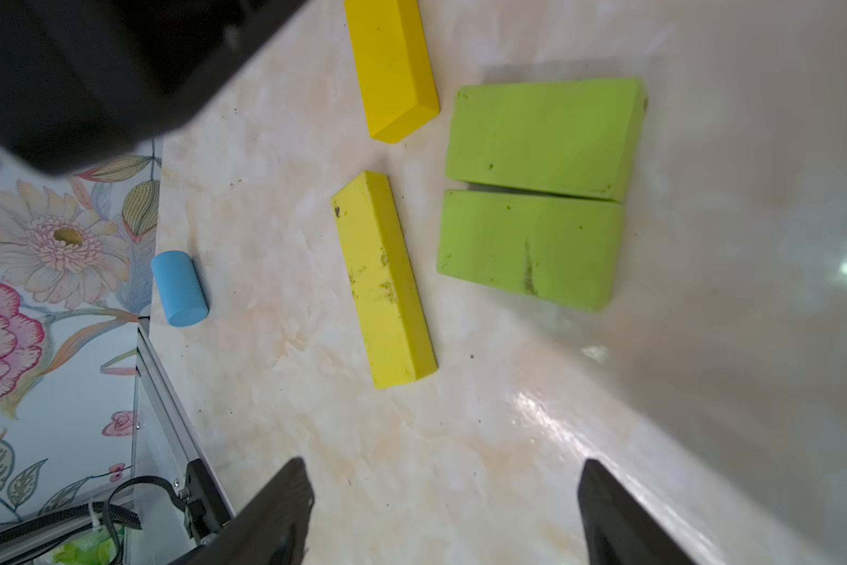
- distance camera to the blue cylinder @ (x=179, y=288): 12 in
